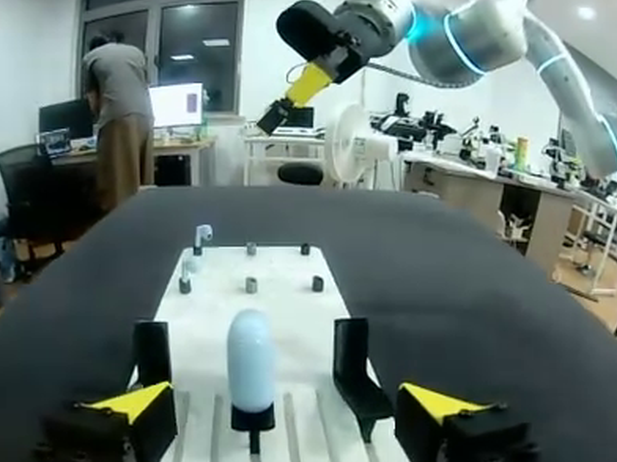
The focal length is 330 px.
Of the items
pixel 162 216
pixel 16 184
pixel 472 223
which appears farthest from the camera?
pixel 16 184

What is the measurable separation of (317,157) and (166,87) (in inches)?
49.38

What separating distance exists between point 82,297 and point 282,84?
8.585 ft

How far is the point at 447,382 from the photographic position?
19.6cm

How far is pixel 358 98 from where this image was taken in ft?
8.608

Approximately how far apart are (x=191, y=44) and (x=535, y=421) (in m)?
3.092

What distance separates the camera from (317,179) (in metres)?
2.043

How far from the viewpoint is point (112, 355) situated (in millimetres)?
192

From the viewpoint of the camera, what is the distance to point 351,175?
4.258 feet

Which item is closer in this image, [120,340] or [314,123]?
[120,340]

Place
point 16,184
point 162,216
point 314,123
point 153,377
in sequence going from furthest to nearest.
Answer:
1. point 314,123
2. point 16,184
3. point 162,216
4. point 153,377

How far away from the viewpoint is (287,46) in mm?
2442

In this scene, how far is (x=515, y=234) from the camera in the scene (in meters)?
1.686

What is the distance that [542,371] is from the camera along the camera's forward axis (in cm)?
20.1

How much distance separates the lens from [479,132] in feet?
7.581

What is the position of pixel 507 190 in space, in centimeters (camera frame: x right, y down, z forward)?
(123.0, -27.6, 177.6)

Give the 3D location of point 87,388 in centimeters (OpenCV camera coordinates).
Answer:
(-14.0, 9.8, 15.8)

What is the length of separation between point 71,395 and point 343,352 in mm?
176

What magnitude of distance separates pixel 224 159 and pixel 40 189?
1.448 meters

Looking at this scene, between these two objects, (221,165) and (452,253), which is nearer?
(452,253)

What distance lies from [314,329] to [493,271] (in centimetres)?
27.9

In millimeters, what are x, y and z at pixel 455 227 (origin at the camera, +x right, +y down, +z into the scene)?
(260, -12, 546)
